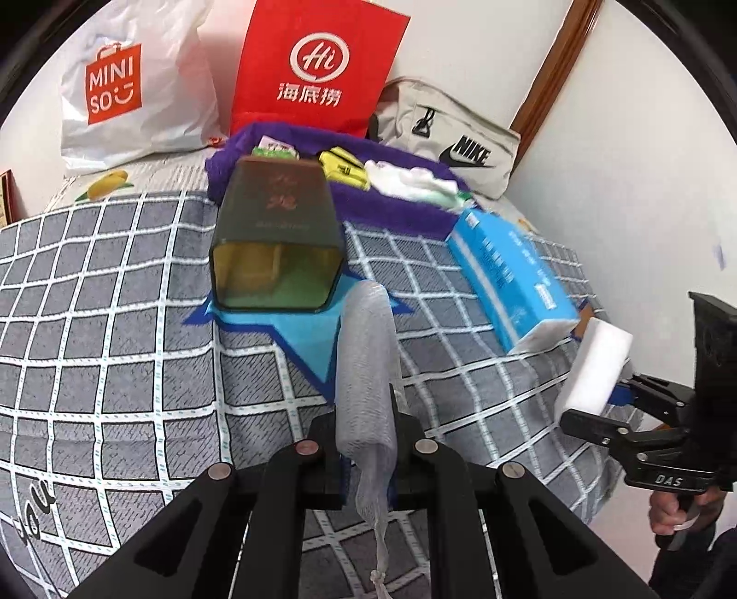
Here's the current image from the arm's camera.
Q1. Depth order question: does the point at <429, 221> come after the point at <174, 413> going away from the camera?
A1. yes

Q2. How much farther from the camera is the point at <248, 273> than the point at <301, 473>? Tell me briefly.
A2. 87 millimeters farther.

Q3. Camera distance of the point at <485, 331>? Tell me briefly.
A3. Approximately 251 millimeters.

